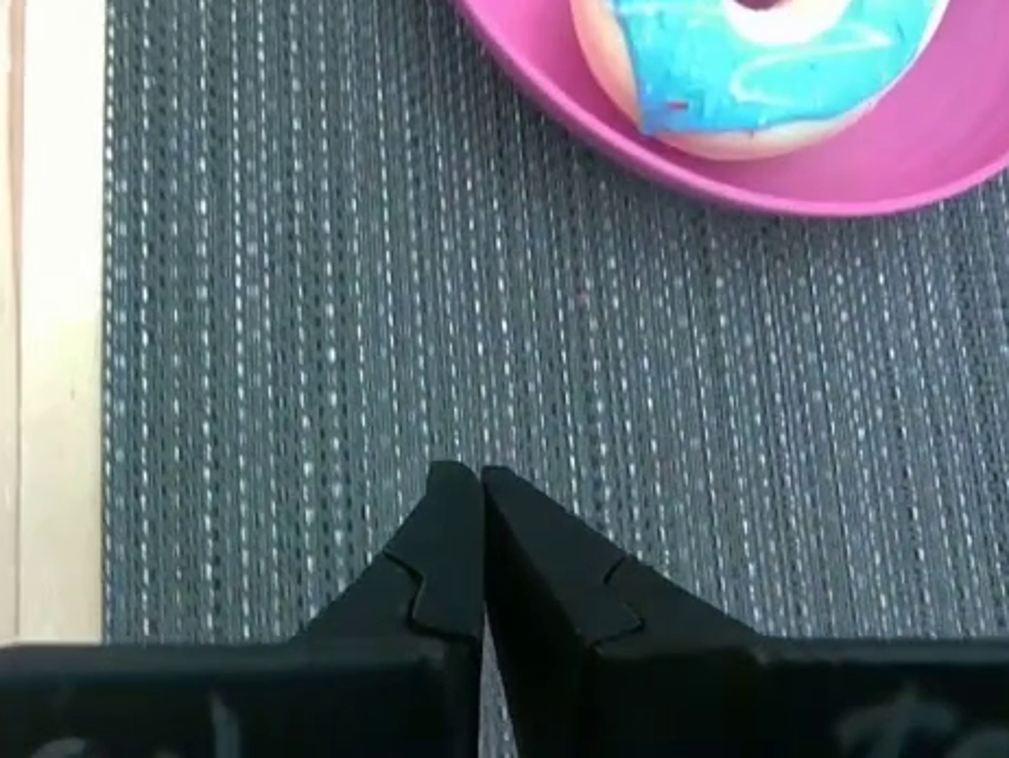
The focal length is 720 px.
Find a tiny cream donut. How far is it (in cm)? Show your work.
Pixel: (741, 81)
Opposite edges: (588, 65), (911, 65)
Apparent size = 911 - 588 = 323 px
Real size ≈ 6.9 cm
Distance from the camera = focal length × real size / apparent size = 720 × 6.9 / 323 = 15.4 cm
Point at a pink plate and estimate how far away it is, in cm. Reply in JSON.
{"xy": [968, 112], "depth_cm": 18.6}
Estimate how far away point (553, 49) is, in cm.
17.6
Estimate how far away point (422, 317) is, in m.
0.173
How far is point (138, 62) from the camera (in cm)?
17.2
